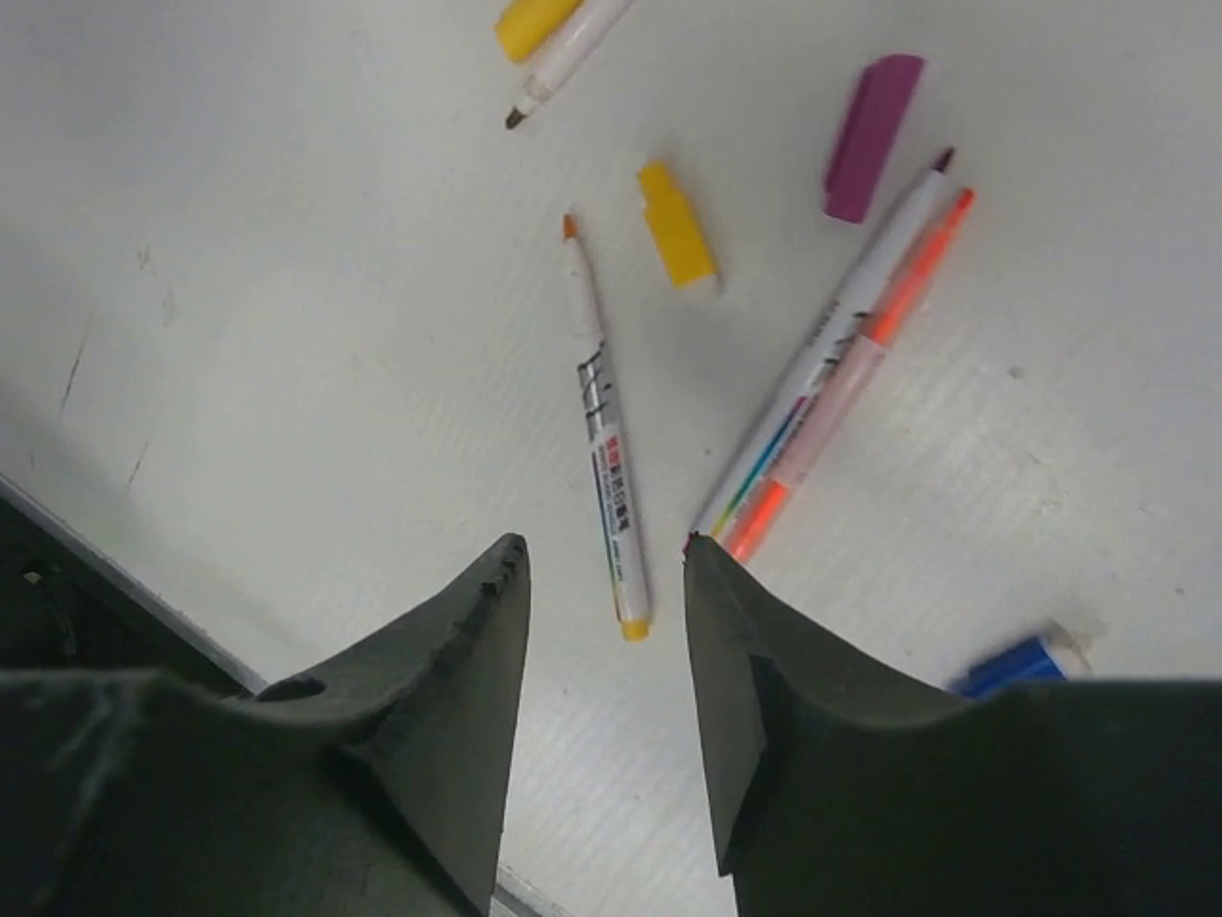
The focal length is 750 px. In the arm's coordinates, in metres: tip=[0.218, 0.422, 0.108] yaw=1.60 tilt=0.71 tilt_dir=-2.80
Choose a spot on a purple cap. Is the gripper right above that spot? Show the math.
Purple cap: pixel (888, 81)
Spot straight below the gripper: (682, 463)
Gap right in the image ≈ 0.052 m
Gap up in the image ≈ 0.105 m
Image right, in the arm's axes = (cos(yaw), sin(yaw)) = (cos(1.60), sin(1.60)) = (-0.029, 1.000)
Image up, in the arm's axes = (-sin(yaw), cos(yaw)) = (-1.000, -0.029)
Move = gap right · image right + gap up · image up = 0.052 · (-0.029, 1.000) + 0.105 · (-1.000, -0.029) = (-0.107, 0.049) m
New position = tip + move = (0.218, 0.422) + (-0.107, 0.049) = (0.111, 0.471) m
Distance to move = √((-0.107)² + 0.049²) = 0.118 m
Lined up (within 0.02 m)? 0.118 ≥ 0.02, so no
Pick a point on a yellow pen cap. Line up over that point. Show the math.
Yellow pen cap: pixel (690, 262)
Spot straight below the gripper: (682, 463)
Gap right in the image ≈ 0.003 m
Gap up in the image ≈ 0.060 m
Image right, in the arm's axes = (cos(yaw), sin(yaw)) = (cos(1.60), sin(1.60)) = (-0.029, 1.000)
Image up, in the arm's axes = (-sin(yaw), cos(yaw)) = (-1.000, -0.029)
Move = gap right · image right + gap up · image up = 0.003 · (-0.029, 1.000) + 0.060 · (-1.000, -0.029) = (-0.060, 0.001) m
New position = tip + move = (0.218, 0.422) + (-0.060, 0.001) = (0.158, 0.423) m
Distance to move = √((-0.060)² + 0.001²) = 0.060 m
Lined up to begin with (within 0.02 m)? 0.060 ≥ 0.02, so no
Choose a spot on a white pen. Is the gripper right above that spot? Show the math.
White pen: pixel (600, 400)
Spot straight below the gripper: (682, 463)
Gap right in the image ≈ -0.024 m
Gap up in the image ≈ 0.020 m
Image right, in the arm's axes = (cos(yaw), sin(yaw)) = (cos(1.60), sin(1.60)) = (-0.029, 1.000)
Image up, in the arm's axes = (-sin(yaw), cos(yaw)) = (-1.000, -0.029)
Move = gap right · image right + gap up · image up = -0.024 · (-0.029, 1.000) + 0.020 · (-1.000, -0.029) = (-0.019, -0.025) m
New position = tip + move = (0.218, 0.422) + (-0.019, -0.025) = (0.199, 0.397) m
Distance to move = √((-0.019)² + (-0.025)²) = 0.031 m
Lined up (within 0.02 m)? 0.031 ≥ 0.02, so no
